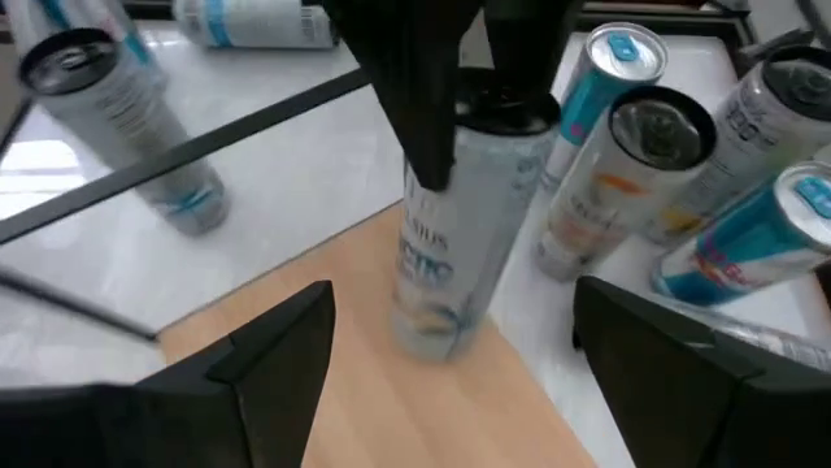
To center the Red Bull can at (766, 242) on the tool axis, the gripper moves 18.2 cm right and 3.0 cm down.
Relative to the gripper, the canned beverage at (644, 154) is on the right.
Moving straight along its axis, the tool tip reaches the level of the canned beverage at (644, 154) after 11.0 cm.
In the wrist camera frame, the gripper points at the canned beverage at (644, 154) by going up.
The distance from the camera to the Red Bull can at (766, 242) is 22.6 cm.
